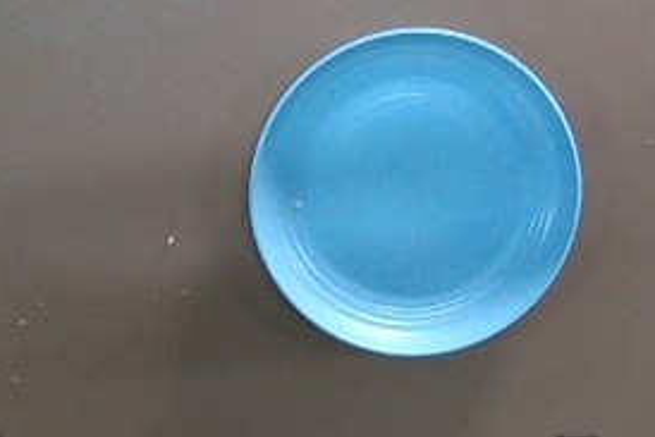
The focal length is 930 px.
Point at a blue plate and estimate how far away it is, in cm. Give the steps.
Pixel: (417, 189)
Edges: (297, 309), (532, 74)
Span in the image = sqrt((532 - 297)**2 + (309 - 74)**2) = 332 px
True span ~ 19.7 cm
Depth = focal length * true span / span in the image = 930 * 19.7 / 332 = 55.2 cm
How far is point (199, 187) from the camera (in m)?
0.563
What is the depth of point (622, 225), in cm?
58.7
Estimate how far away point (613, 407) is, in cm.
59.8
